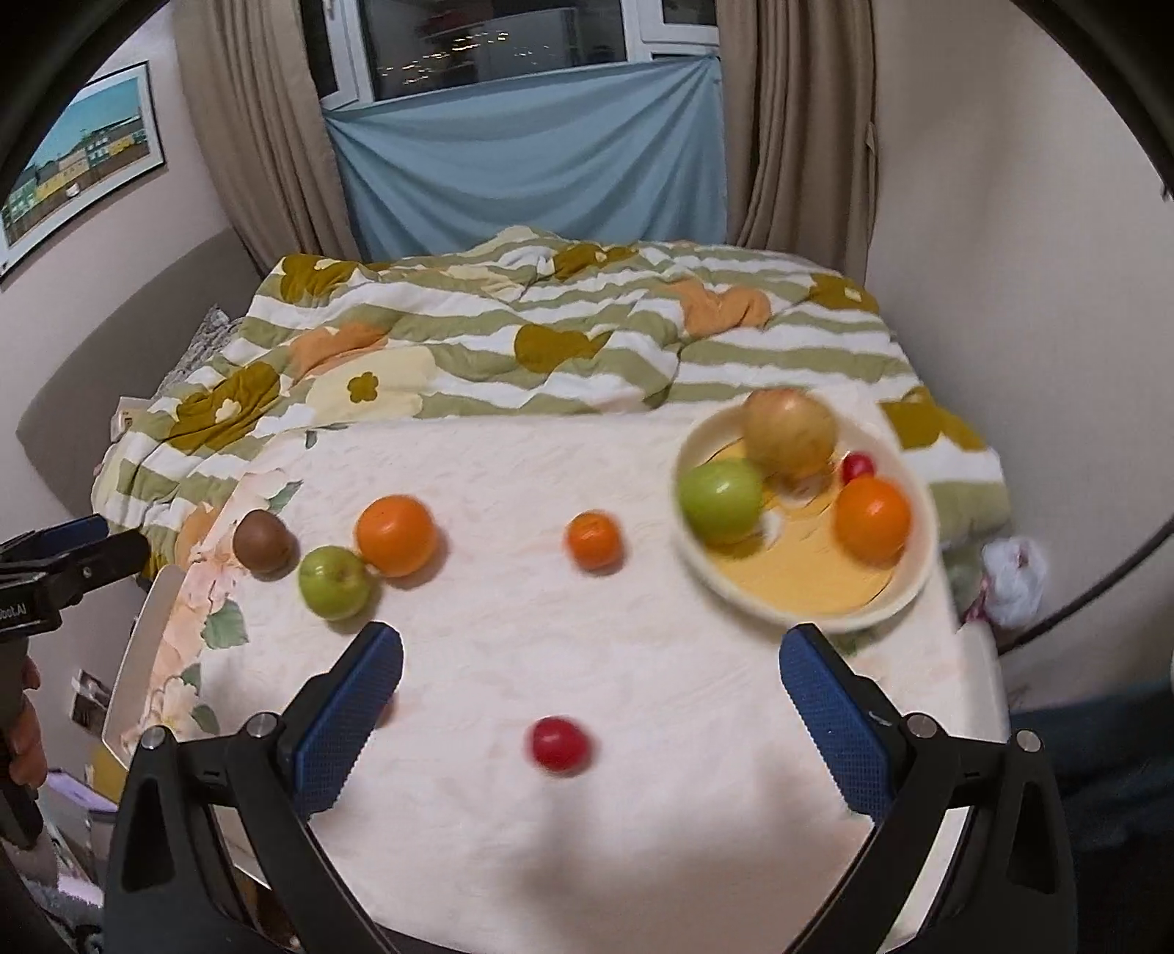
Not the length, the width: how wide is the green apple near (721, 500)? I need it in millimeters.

~53 mm

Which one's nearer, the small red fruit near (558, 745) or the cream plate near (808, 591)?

The small red fruit

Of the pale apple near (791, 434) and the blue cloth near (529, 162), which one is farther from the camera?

The blue cloth

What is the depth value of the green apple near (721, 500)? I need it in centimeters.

~25.9 cm

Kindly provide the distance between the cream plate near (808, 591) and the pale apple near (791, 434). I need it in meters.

~0.102 m

